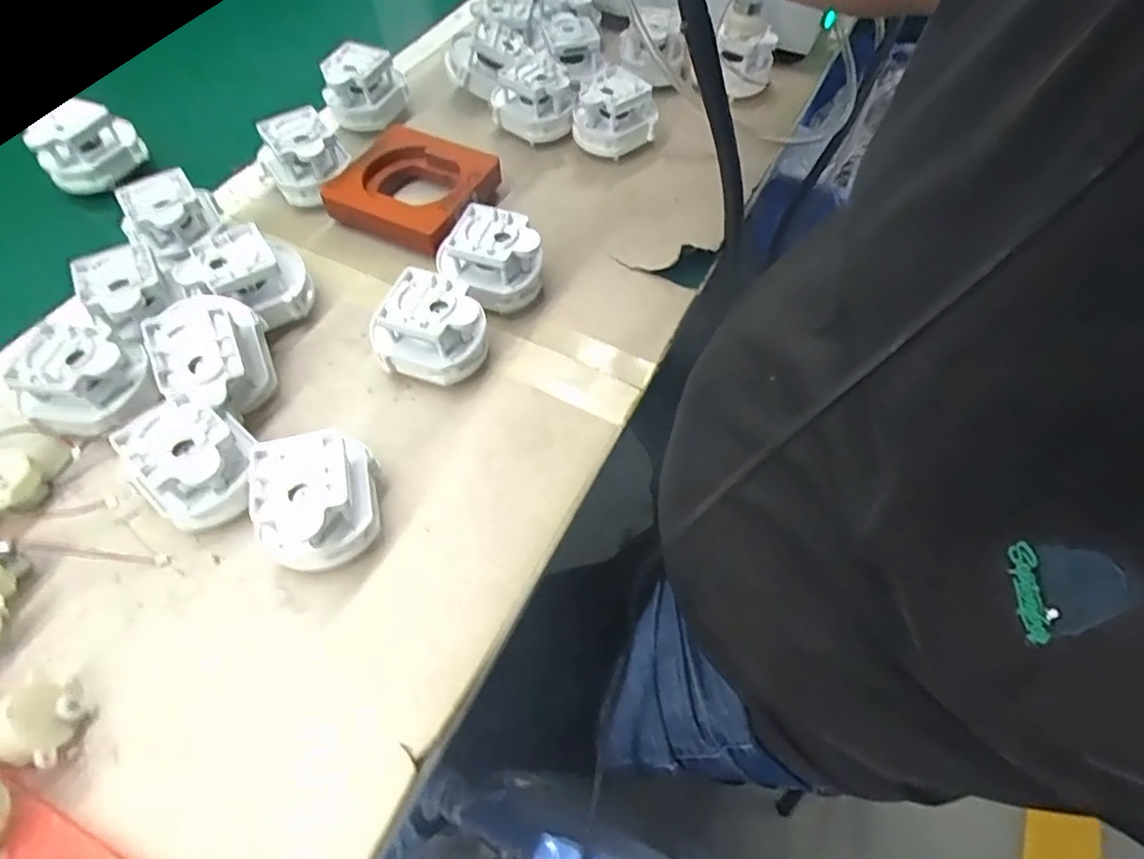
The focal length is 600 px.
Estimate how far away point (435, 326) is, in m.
0.347
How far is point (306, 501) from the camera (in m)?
0.290
